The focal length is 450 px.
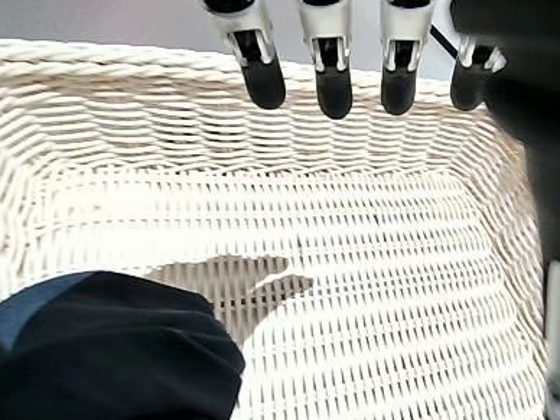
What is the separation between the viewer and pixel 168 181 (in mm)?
300

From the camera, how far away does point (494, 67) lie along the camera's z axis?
0.123m

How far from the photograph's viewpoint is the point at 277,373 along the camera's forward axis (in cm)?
24.9

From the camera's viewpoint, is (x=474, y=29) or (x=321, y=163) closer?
(x=474, y=29)

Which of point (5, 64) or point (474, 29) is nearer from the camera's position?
point (474, 29)

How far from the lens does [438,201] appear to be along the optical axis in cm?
33.8

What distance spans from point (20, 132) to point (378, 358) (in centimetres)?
23.3

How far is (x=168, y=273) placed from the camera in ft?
0.872

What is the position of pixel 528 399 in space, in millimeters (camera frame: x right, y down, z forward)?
(157, 120, 262)

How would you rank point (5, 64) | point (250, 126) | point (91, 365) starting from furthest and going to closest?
point (250, 126) > point (5, 64) > point (91, 365)

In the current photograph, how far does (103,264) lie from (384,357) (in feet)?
0.553

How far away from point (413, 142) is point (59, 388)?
26.7 centimetres

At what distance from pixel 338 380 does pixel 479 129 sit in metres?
0.212

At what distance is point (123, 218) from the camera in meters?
0.280

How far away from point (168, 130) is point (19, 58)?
77mm

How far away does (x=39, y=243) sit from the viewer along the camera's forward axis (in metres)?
0.260

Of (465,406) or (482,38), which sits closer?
(482,38)

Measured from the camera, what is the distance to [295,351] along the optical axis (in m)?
0.257

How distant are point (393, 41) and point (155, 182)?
193 mm

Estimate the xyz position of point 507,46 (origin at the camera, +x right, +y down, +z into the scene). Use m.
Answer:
(0.032, -0.023, 0.060)

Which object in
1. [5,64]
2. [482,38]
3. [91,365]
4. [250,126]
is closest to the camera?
[482,38]

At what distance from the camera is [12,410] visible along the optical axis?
0.458ft

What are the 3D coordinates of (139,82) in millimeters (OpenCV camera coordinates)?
(-74, -68, 260)
